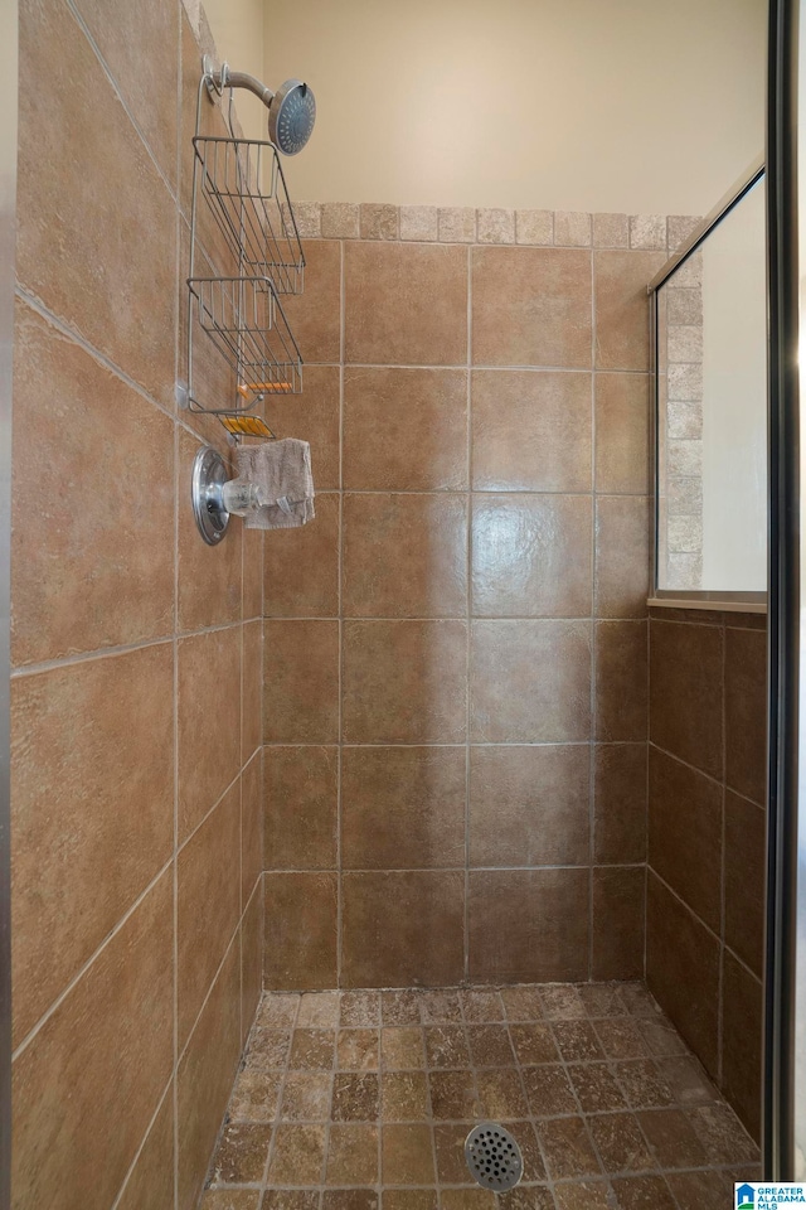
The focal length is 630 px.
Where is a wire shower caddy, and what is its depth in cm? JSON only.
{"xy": [249, 267], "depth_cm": 119.9}
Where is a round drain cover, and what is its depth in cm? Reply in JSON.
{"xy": [494, 1156], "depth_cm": 102.6}
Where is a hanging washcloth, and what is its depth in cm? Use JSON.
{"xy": [278, 483], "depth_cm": 101.6}
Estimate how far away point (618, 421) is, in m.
1.39
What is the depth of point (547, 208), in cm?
138.5
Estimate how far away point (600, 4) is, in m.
1.41
